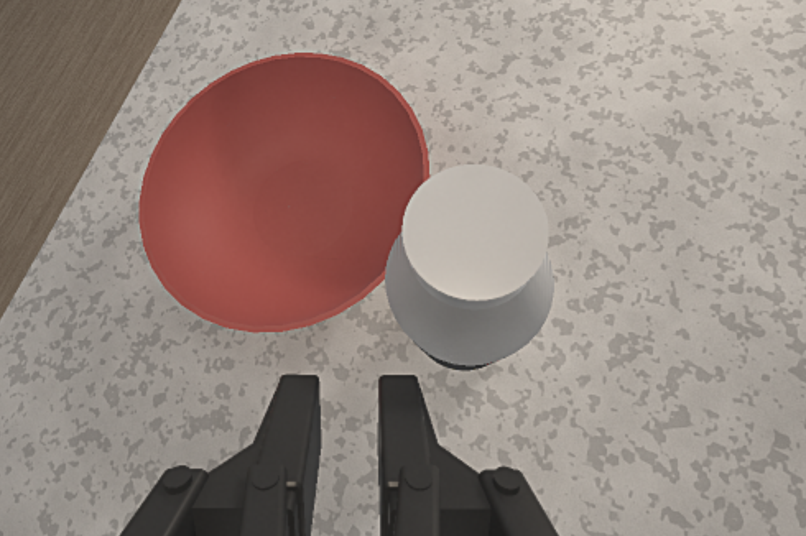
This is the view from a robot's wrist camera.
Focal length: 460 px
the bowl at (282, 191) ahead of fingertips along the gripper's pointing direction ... 18.8 centimetres
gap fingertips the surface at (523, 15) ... 28.7 centimetres
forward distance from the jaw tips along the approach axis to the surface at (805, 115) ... 16.6 centimetres
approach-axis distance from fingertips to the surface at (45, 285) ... 18.0 centimetres
